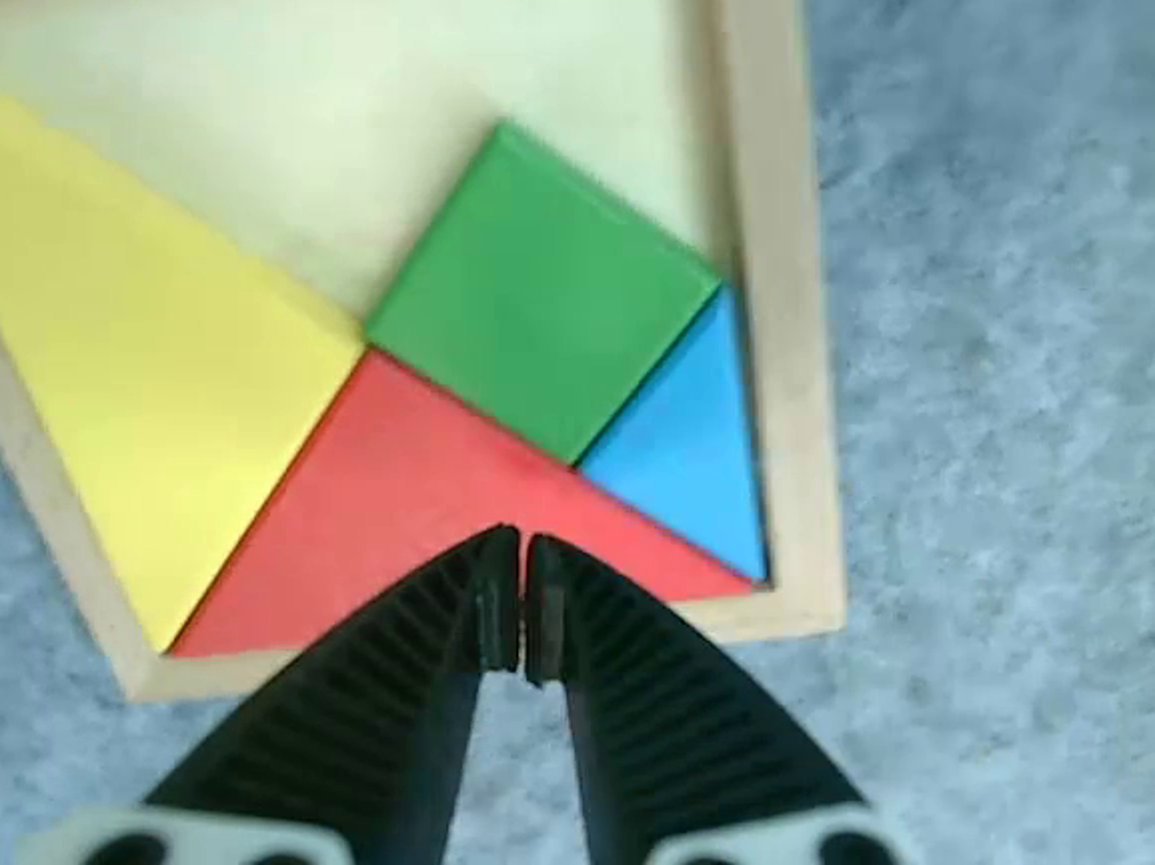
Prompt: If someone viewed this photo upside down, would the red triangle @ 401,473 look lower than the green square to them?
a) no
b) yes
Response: a) no

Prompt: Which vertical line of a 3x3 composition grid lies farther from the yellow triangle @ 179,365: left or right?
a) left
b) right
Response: b) right

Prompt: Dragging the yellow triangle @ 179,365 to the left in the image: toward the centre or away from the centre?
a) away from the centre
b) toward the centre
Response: a) away from the centre

